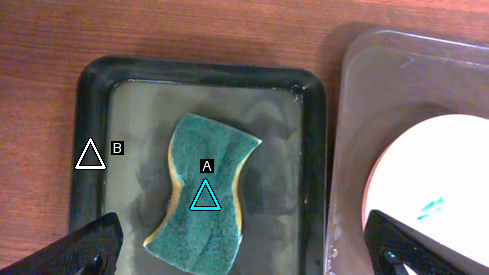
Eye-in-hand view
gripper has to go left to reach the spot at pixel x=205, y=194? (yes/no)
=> yes
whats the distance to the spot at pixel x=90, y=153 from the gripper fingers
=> around 158 mm
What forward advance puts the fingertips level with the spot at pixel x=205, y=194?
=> around 84 mm
